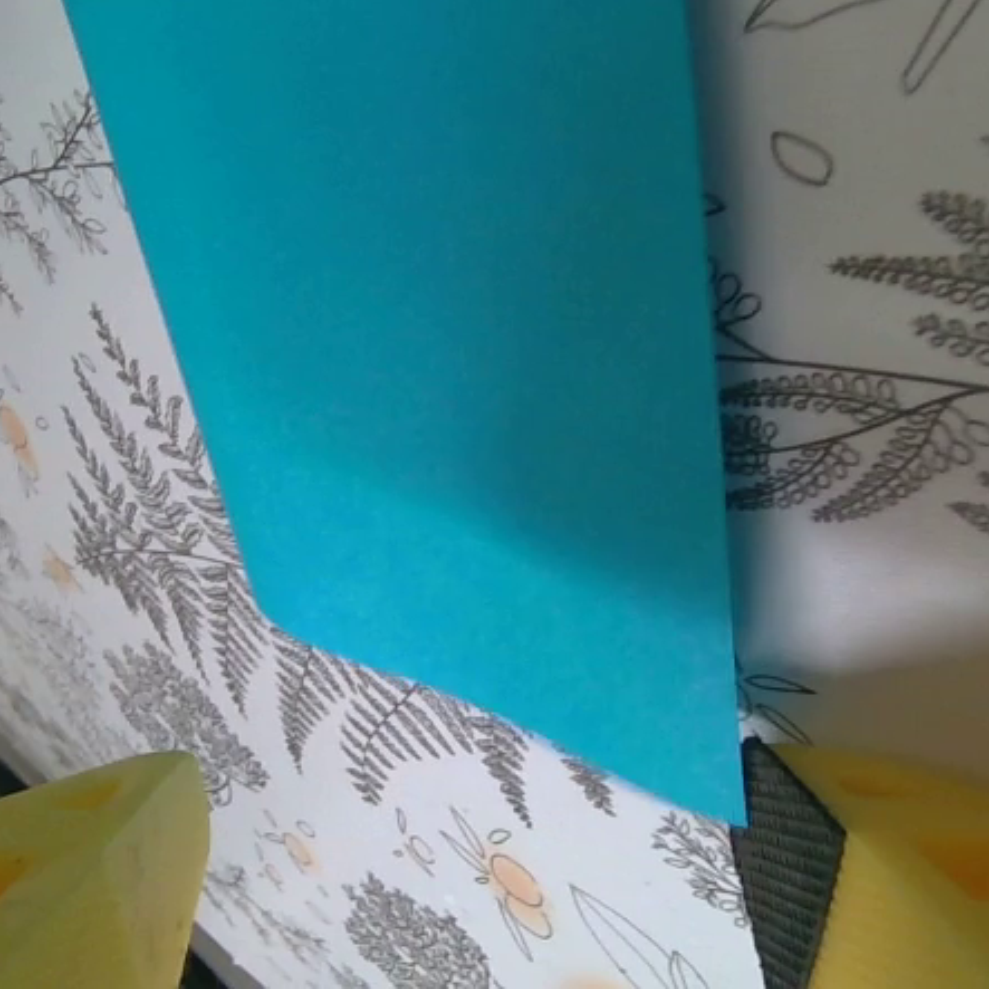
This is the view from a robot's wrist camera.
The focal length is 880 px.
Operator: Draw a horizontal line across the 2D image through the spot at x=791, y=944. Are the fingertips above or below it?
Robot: above
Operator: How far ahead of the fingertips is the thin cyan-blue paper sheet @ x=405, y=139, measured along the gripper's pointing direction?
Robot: 0.025 m
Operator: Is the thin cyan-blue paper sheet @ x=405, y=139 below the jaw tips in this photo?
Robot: no
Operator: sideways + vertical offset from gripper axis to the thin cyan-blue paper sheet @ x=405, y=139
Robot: left 0.007 m and up 0.063 m
